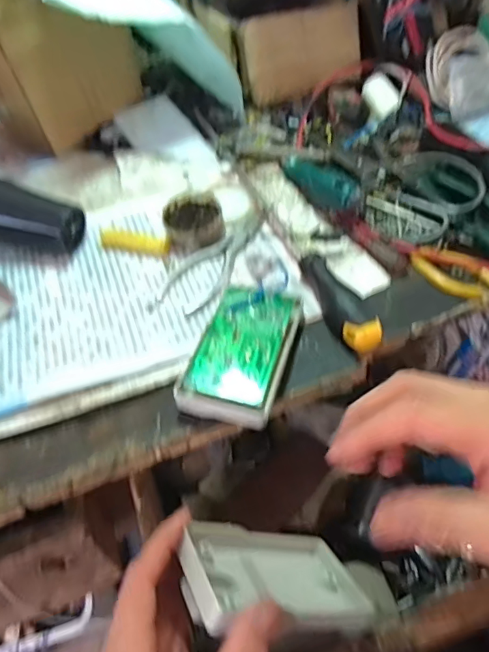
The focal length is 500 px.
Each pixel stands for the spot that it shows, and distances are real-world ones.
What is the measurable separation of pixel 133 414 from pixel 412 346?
338mm

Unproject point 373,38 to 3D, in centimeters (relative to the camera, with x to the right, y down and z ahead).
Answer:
(15.1, -33.7, 58.4)

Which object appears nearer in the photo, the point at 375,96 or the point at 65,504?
the point at 65,504

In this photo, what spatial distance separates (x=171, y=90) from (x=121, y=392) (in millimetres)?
455

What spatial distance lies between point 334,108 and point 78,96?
0.940 ft

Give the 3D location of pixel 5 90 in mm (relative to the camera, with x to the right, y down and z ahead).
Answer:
(-245, -242, 511)

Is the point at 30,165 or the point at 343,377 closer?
the point at 343,377

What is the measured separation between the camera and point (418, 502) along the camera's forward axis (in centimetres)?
23.2

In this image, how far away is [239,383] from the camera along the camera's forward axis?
1.090ft

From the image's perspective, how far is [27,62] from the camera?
477 millimetres

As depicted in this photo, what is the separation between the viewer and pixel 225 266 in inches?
17.11

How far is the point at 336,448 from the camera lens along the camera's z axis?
269 mm

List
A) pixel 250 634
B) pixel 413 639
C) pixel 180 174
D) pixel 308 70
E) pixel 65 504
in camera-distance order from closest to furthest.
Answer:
pixel 250 634 < pixel 413 639 < pixel 65 504 < pixel 180 174 < pixel 308 70

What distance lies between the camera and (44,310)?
0.415 m

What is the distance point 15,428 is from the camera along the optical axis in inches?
13.21

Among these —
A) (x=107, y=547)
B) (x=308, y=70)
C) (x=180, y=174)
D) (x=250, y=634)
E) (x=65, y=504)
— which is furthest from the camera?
(x=308, y=70)

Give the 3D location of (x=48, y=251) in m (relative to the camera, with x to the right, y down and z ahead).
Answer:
(-0.180, -0.068, 0.459)

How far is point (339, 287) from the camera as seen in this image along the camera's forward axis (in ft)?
1.257

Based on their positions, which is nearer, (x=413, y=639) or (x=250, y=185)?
(x=413, y=639)

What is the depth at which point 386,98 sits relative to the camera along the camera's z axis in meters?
0.559

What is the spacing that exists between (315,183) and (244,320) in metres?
0.172

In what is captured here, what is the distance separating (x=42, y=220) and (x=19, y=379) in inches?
6.04

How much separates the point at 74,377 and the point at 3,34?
326 millimetres
